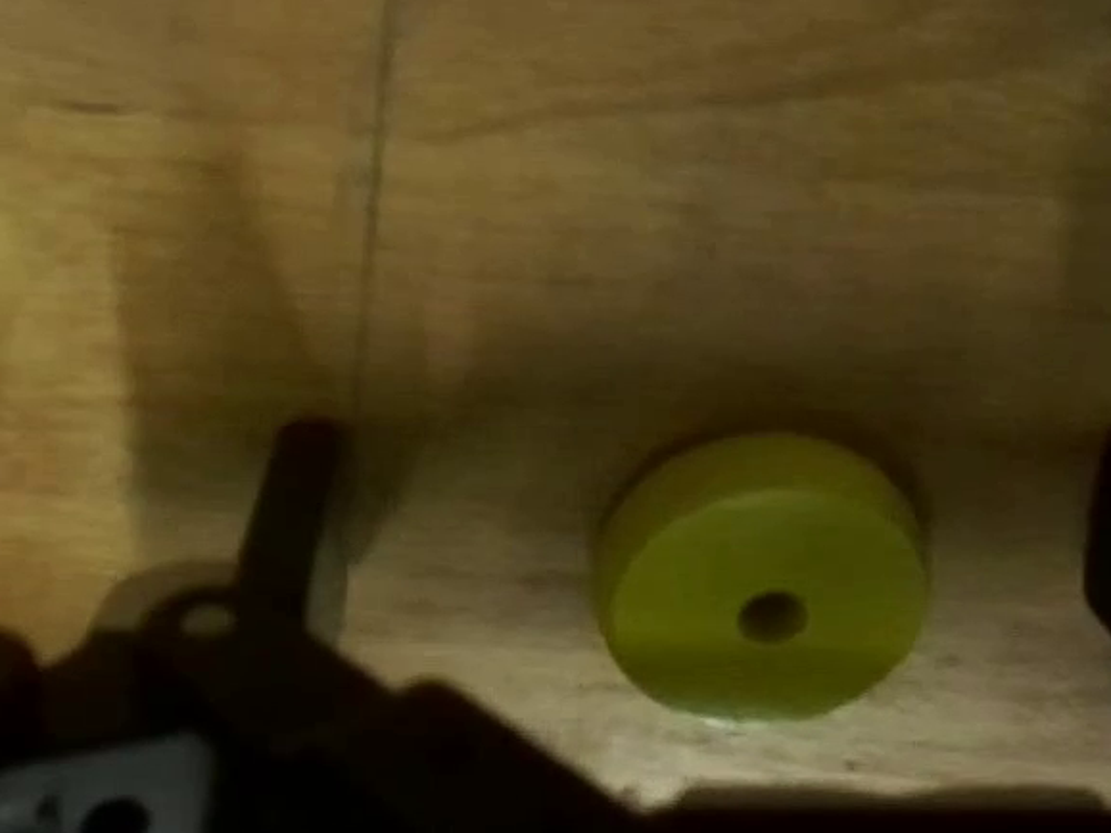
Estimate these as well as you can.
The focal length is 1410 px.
- the round yellow block at x=756, y=553 depth estimate: 154 millimetres
- the round yellow block at x=756, y=553 est. width: 36 millimetres
